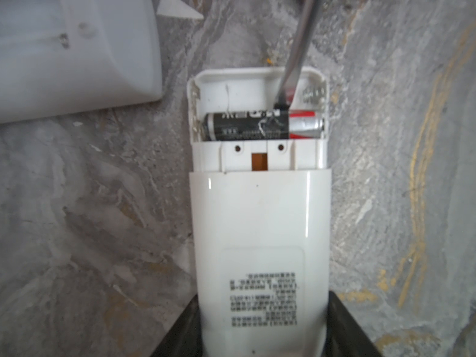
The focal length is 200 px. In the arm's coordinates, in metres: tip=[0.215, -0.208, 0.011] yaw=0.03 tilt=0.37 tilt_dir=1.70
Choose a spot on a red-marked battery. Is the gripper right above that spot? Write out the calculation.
Red-marked battery: at (264, 124)
Where the gripper would land: (261, 306)
Offset right in the image ≈ 0.002 m
Offset up in the image ≈ 0.074 m
Image right, in the arm's axes = (cos(yaw), sin(yaw)) = (cos(0.03), sin(0.03)) = (1.000, 0.030)
Image up, in the arm's axes = (-sin(yaw), cos(yaw)) = (-0.030, 1.000)
Move = offset right × image right + offset up × image up = 0.002 × (1.000, 0.030) + 0.074 × (-0.030, 1.000) = (0.000, 0.074) m
Target = tip + move = (0.215, -0.208) + (0.000, 0.074) = (0.215, -0.134) m
Length of the move = √(0.000² + 0.074²) = 0.074 m
Lined up (within 0.02 m)? 0.074 ≥ 0.02, so no
